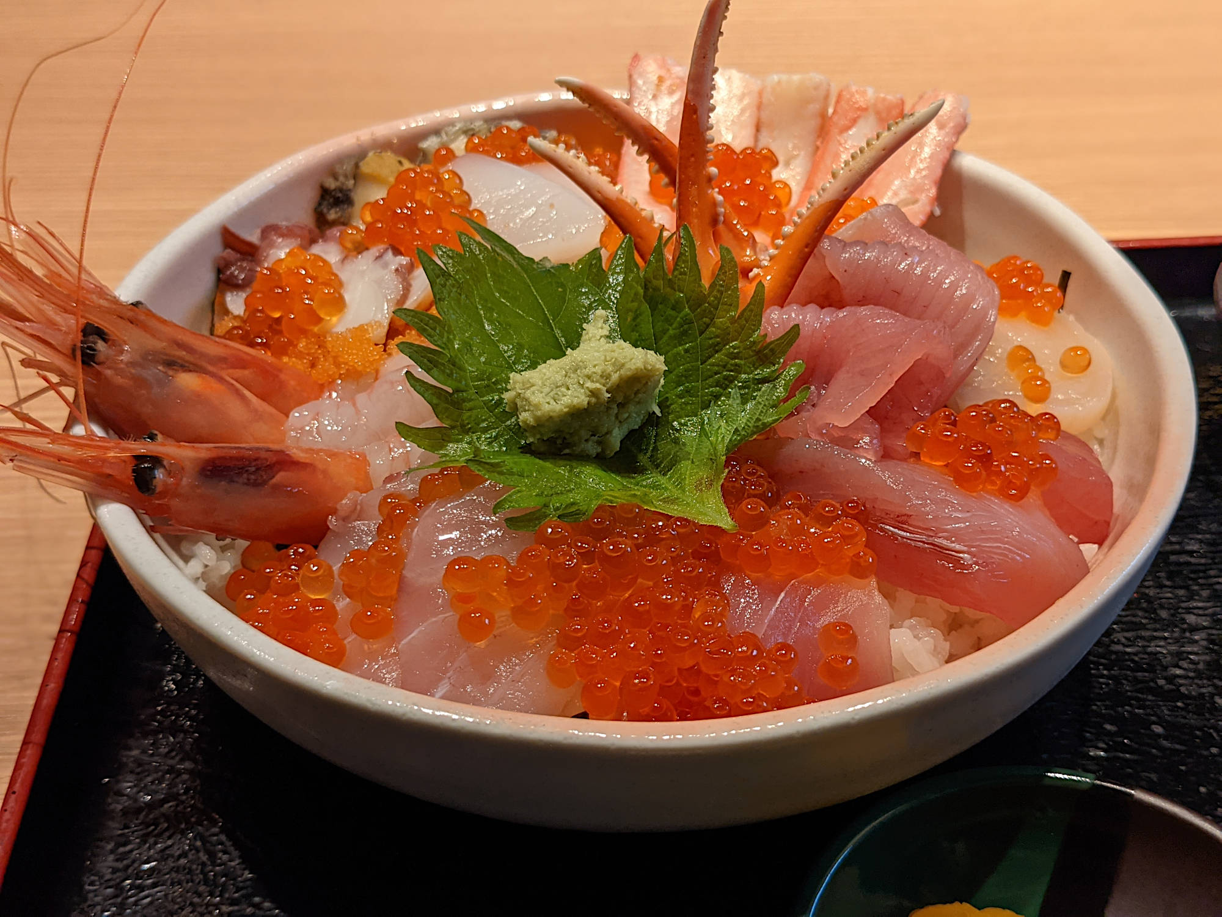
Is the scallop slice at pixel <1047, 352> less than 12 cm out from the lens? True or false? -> False.
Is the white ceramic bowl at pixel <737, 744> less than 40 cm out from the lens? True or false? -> True.
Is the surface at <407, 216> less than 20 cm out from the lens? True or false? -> False.
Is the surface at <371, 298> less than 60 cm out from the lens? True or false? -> True.
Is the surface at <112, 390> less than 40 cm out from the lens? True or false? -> True.
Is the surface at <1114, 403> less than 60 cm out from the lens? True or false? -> True.
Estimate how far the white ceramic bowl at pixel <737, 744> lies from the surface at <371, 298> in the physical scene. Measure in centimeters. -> The direct distance between the surface at <371, 298> and the white ceramic bowl at pixel <737, 744> works out to 14.9 cm.
